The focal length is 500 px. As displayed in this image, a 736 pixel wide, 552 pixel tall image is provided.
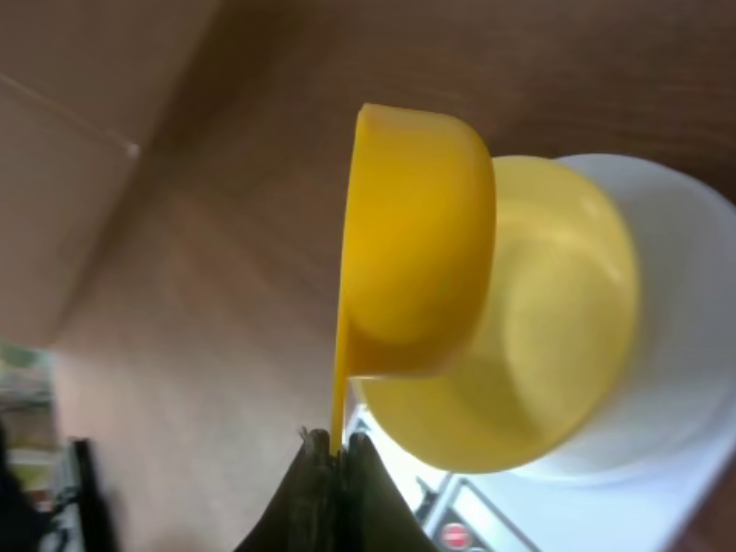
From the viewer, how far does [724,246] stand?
0.179 meters

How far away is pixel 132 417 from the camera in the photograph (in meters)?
0.532

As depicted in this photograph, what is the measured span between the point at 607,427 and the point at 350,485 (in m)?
0.143

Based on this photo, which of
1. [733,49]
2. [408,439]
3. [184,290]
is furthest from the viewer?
[184,290]

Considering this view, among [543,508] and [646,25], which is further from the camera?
[646,25]

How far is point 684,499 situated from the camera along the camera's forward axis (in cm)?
17.6

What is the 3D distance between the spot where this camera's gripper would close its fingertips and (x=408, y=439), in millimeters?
102

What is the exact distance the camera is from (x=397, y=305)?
10.1 centimetres

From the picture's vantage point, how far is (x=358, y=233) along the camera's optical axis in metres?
0.100

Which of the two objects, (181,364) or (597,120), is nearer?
(597,120)

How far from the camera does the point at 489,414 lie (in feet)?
0.686

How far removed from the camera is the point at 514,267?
0.226 m

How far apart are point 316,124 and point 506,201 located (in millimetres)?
302

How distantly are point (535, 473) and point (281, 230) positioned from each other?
0.314 meters

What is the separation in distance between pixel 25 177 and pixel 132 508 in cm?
57.5

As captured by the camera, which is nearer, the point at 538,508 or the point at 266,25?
the point at 538,508

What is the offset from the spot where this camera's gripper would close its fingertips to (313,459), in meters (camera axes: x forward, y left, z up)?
(-0.016, 0.004, 0.006)

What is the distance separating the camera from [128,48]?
0.773 m

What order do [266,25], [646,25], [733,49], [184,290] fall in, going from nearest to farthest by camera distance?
1. [733,49]
2. [646,25]
3. [184,290]
4. [266,25]

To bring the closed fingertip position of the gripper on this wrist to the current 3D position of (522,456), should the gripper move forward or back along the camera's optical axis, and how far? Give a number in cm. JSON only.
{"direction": "forward", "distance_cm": 6.0}

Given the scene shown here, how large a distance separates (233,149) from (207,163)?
61 millimetres

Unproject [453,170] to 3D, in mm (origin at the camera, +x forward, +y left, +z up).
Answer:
(107, -18, 22)

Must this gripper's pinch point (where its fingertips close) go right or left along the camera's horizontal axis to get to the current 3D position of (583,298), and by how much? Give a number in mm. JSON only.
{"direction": "right", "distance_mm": 90}

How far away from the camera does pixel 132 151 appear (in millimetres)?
833

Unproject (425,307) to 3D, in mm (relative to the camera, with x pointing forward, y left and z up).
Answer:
(102, -12, -6)

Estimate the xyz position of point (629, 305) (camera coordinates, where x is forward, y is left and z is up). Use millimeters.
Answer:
(150, -77, -9)

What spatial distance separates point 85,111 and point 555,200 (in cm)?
81.5
